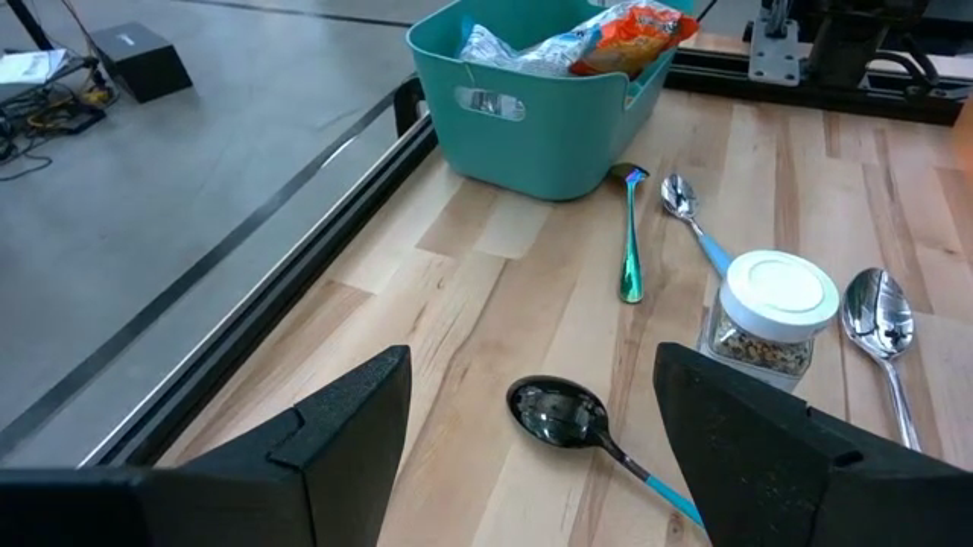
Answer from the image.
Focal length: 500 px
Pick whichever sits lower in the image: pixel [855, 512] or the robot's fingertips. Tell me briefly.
In the image, pixel [855, 512] appears lower than the robot's fingertips.
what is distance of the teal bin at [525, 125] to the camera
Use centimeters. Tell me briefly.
Around 36.8 centimeters.
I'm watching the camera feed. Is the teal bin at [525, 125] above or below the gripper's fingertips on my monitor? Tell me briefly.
The teal bin at [525, 125] appears above the gripper's fingertips in the picture.
